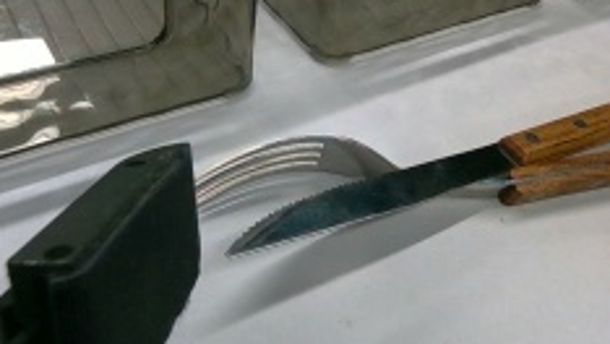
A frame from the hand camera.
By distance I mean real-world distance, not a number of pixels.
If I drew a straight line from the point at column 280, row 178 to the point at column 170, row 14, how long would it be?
Approximately 64 millimetres
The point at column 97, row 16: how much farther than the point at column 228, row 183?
Approximately 52 millimetres
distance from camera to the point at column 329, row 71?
Approximately 237 millimetres
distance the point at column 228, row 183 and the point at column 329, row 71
Approximately 75 millimetres
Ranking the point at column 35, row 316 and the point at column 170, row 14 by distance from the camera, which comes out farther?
The point at column 170, row 14
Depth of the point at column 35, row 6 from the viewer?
Approximately 243 millimetres
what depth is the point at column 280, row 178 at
Approximately 195 millimetres
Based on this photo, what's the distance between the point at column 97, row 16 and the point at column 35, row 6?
Approximately 26 millimetres
